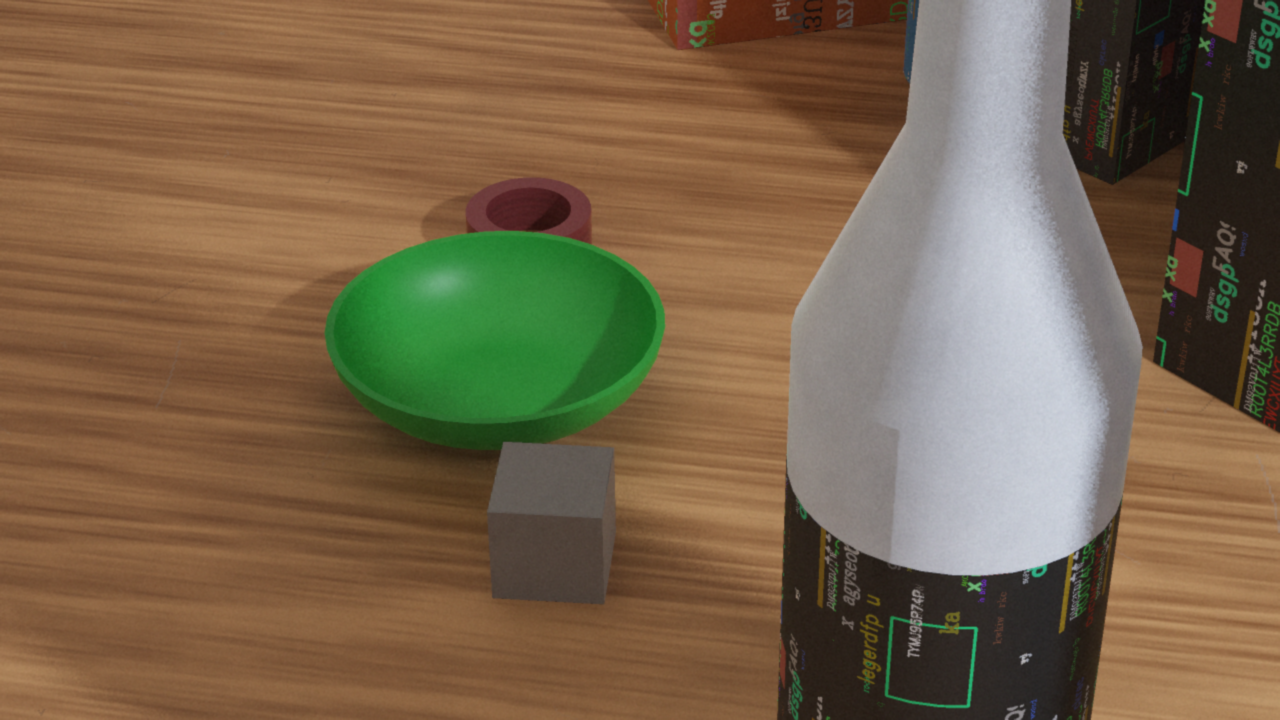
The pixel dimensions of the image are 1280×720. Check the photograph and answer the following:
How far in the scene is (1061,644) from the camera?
519 mm

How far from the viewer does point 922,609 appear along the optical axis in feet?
1.655

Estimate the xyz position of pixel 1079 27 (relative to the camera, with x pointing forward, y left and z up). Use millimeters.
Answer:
(895, -169, 128)

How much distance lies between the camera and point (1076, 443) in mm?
484

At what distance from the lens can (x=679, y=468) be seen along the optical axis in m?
0.772

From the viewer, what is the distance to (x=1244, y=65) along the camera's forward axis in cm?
73.4

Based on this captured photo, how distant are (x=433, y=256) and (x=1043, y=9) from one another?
412mm

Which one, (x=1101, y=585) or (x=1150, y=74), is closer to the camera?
(x=1101, y=585)

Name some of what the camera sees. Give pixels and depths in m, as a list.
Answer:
- bowl (495, 337): 0.828 m

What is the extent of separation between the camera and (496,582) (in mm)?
715

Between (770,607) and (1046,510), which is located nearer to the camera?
(1046,510)

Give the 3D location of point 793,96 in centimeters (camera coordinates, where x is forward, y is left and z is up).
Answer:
(97.8, -6.5, 11.1)

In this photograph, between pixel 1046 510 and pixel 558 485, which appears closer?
pixel 1046 510

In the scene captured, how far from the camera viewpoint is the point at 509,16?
1.040 m

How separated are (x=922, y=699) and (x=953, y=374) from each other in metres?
0.086

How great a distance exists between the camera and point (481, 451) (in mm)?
780

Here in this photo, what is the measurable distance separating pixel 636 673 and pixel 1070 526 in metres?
0.223

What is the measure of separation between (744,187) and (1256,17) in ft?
0.817
